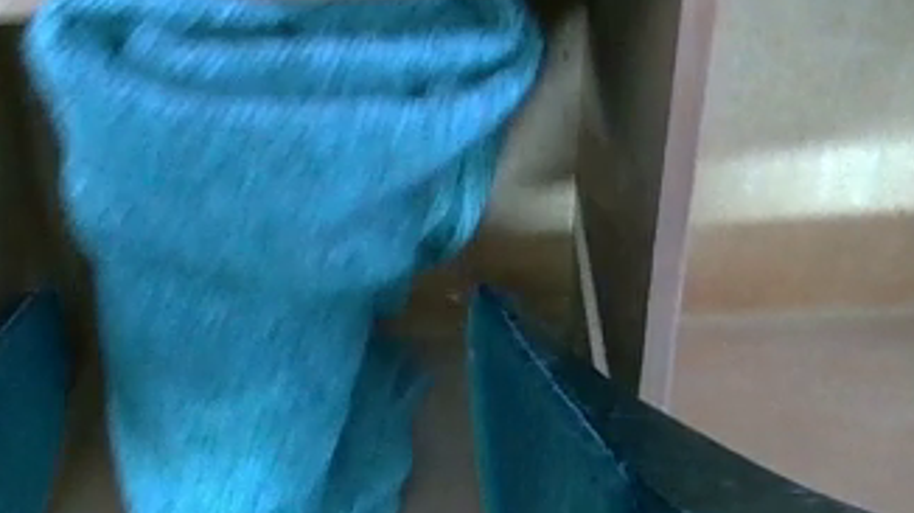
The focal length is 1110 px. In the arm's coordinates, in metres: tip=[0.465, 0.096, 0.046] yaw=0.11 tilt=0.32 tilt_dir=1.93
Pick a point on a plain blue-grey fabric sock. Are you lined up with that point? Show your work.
Plain blue-grey fabric sock: at (267, 158)
Where the gripper would land: (261, 316)
Gap right in the picture ≈ 0.006 m
Gap up in the picture ≈ 0.044 m
Picture right, in the arm's axes = (cos(yaw), sin(yaw)) = (cos(0.11), sin(0.11)) = (0.994, 0.110)
Picture up, in the arm's axes = (-sin(yaw), cos(yaw)) = (-0.110, 0.994)
Move = gap right × picture right + gap up × picture up = 0.006 × (0.994, 0.110) + 0.044 × (-0.110, 0.994) = (0.001, 0.044) m
Target = tip + move = (0.465, 0.096) + (0.001, 0.044) = (0.466, 0.140) m
Distance to move = √(0.001² + 0.044²) = 0.044 m
Lined up (within 0.02 m)? 0.044 ≥ 0.02, so no
